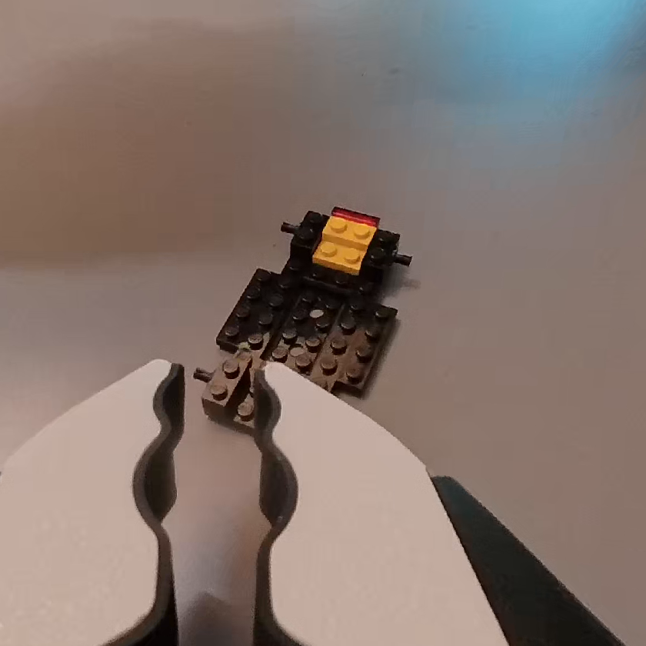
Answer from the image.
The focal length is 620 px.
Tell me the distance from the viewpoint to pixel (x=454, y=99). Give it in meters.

Close to 0.275 meters.

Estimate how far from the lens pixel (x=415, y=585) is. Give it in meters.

About 0.075 meters from the camera.

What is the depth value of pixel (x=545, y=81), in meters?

Depth: 0.282 meters.

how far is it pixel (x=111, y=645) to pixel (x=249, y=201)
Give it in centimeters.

That's roughly 19.3 centimeters.

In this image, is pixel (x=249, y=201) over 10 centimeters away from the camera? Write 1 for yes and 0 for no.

1

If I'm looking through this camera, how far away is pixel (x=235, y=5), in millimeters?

Somewhere near 319 millimeters.

